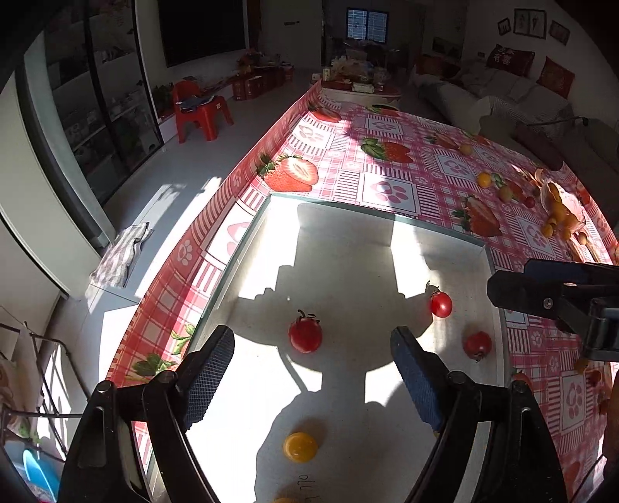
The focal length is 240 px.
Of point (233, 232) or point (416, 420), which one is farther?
point (233, 232)

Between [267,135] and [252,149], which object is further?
[267,135]

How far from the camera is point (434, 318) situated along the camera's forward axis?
168 millimetres

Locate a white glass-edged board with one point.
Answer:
(270, 217)

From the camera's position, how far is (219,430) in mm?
116

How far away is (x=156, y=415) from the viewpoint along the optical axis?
0.048 m

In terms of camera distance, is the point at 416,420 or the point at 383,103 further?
the point at 383,103

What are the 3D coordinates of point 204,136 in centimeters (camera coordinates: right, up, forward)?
(-89.8, 107.2, 165.1)

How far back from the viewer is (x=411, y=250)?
20.5 centimetres

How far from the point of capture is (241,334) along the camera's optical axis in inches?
6.21

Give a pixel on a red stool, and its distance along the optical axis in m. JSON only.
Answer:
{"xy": [200, 108], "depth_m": 1.376}

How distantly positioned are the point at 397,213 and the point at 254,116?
2.231m

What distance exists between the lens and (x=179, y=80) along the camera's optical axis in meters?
1.488

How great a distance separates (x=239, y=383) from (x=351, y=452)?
0.278 feet

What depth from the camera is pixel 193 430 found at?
11.3 centimetres

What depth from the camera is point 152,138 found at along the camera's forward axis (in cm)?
138.1

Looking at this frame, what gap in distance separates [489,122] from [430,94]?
1.659m

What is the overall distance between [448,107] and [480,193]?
209.7 centimetres

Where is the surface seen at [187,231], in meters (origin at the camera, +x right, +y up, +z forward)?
(-0.089, 0.023, 0.153)
